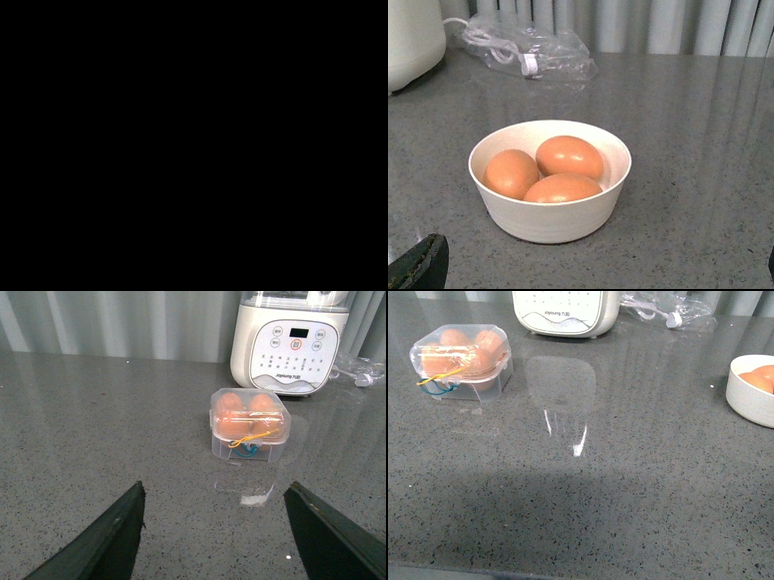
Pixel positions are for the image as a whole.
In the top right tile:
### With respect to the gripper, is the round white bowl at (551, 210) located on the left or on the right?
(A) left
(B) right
A

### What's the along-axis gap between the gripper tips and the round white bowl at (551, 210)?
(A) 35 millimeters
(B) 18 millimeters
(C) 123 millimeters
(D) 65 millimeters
C

